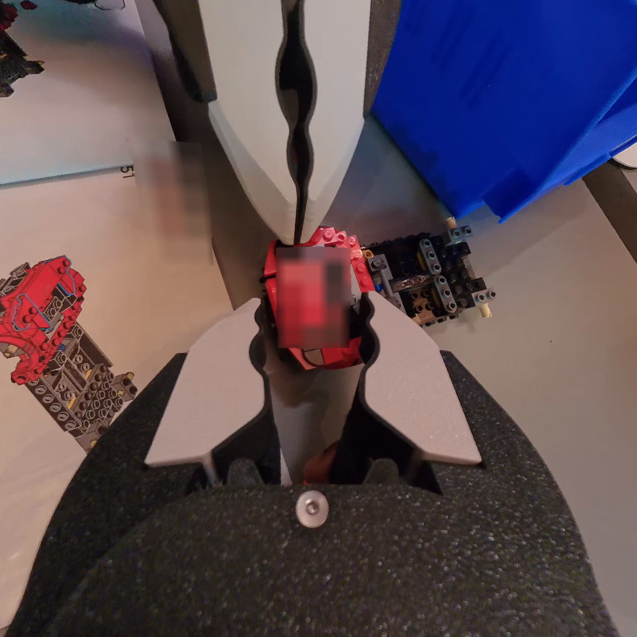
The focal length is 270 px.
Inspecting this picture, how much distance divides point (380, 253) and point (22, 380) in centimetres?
18.4

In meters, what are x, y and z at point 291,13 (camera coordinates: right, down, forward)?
(-0.010, -0.107, 0.097)

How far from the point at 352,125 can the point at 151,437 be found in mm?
127

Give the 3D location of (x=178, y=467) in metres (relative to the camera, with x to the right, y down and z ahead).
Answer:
(-0.031, 0.033, 0.060)

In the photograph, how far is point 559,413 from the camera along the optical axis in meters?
0.167

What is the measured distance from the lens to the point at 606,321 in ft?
0.628

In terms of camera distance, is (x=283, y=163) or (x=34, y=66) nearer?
(x=283, y=163)

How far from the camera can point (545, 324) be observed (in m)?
0.181

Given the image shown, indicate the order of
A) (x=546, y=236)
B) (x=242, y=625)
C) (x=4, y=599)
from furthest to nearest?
(x=546, y=236)
(x=4, y=599)
(x=242, y=625)

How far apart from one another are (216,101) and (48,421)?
5.66 inches

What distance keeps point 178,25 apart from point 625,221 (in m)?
0.317

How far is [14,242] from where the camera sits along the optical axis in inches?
5.09

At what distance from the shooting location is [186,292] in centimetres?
14.0

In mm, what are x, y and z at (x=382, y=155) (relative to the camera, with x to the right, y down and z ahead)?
(44, -112, 188)

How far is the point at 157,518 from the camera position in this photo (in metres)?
0.048

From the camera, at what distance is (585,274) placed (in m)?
0.198

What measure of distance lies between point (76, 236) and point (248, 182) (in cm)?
9.8

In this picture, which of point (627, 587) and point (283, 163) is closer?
point (283, 163)

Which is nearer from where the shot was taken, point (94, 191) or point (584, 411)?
point (94, 191)

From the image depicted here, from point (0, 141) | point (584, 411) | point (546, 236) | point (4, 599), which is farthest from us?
point (546, 236)

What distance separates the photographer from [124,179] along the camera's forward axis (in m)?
0.147

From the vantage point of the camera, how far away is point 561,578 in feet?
0.147

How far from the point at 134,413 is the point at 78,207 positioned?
0.129 m
